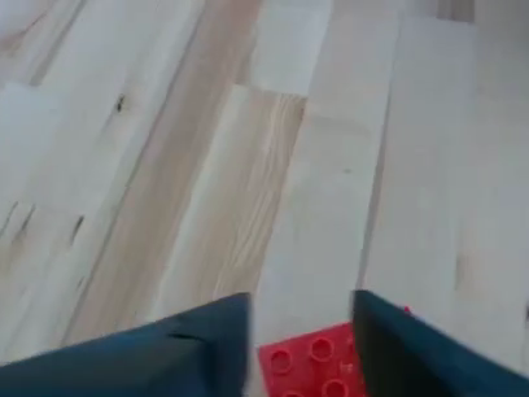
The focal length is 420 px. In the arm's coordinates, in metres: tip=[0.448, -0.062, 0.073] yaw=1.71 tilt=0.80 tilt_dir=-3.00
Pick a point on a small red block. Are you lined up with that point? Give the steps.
Small red block: pixel (314, 376)
Spot straight below the gripper: (290, 351)
Gap right in the picture ≈ 0.009 m
Gap up in the picture ≈ -0.009 m
Picture right, in the arm's axes = (cos(yaw), sin(yaw)) = (cos(1.71), sin(1.71)) = (-0.139, 0.990)
Picture up, in the arm's axes = (-sin(yaw), cos(yaw)) = (-0.990, -0.139)
Move = gap right · picture right + gap up · picture up = 0.009 · (-0.139, 0.990) + (-0.009) · (-0.990, -0.139) = (0.008, 0.010) m
New position = tip + move = (0.448, -0.062) + (0.008, 0.010) = (0.456, -0.052) m
Length of the move = √(0.008² + 0.010²) = 0.013 m
Lined up (within 0.02 m)? 0.013 < 0.02, so yes
